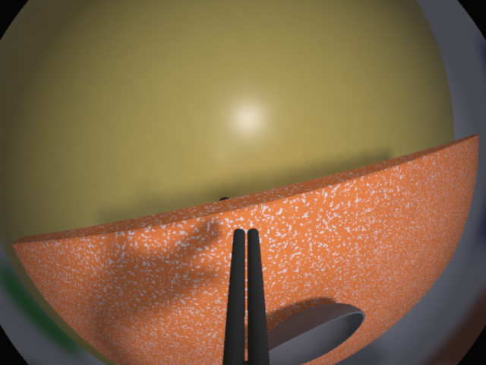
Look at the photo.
Question: Tell me the gap between the fingertips and the bowl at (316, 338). Give it in meters.
Answer: Around 0.257 m to the bowl.

Question: What vertical offset, in the gripper frame, lies between the point at (171, 284) and the gripper's approach axis? Give it in meters.
Answer: You need 0.076 m down.

Question: Where do I need to move, side to side and up and down, to be pointing at the point at (343, 272)? Give it in meters.
Answer: 0.115 m to the right and 0.100 m down.

